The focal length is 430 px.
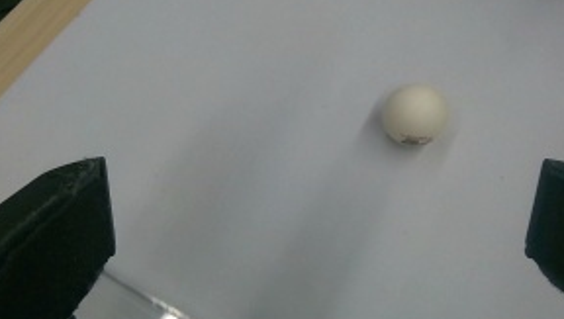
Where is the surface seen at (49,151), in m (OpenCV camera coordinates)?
(-0.174, -0.006, 0.316)

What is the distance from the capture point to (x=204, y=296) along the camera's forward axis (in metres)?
0.256

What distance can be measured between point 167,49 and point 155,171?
4.37 inches

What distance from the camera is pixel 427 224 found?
26.0 cm

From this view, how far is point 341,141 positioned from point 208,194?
0.318 feet

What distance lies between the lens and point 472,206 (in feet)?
0.857

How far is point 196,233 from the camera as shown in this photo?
27.4cm

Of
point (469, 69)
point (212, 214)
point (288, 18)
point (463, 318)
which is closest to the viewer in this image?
point (463, 318)

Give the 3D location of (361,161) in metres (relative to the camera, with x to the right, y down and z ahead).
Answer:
(0.053, 0.001, 0.283)

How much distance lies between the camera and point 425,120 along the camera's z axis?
25.3cm

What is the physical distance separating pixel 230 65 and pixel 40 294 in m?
0.285

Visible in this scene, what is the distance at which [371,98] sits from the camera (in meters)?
0.303

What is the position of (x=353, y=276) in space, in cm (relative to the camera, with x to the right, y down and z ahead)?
(4.2, 6.9, 25.1)

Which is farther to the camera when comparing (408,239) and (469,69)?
(469,69)

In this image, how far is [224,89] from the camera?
12.68 inches

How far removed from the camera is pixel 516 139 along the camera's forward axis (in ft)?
0.907

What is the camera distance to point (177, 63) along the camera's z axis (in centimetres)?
33.9

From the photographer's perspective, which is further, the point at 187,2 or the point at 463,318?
the point at 187,2

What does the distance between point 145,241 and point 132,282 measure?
2.6 centimetres

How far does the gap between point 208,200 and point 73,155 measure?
0.372ft

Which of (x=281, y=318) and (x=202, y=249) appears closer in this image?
(x=281, y=318)

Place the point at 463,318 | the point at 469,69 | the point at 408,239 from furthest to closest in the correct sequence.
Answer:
1. the point at 469,69
2. the point at 408,239
3. the point at 463,318

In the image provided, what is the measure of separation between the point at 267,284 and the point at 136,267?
8.5 cm
